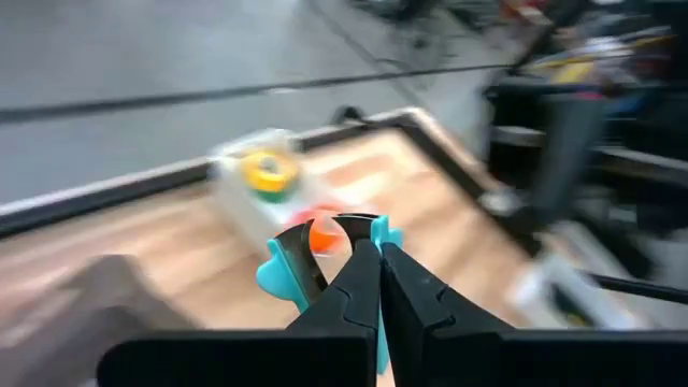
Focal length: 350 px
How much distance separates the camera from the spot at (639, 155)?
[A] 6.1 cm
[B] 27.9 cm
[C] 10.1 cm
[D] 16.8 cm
D

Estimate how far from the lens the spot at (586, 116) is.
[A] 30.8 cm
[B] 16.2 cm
B

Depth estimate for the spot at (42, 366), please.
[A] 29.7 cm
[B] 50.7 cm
A

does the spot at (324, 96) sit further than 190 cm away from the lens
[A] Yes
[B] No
A

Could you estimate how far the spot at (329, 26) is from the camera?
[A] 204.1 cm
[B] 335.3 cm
B

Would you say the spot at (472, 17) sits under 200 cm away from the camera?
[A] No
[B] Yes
A

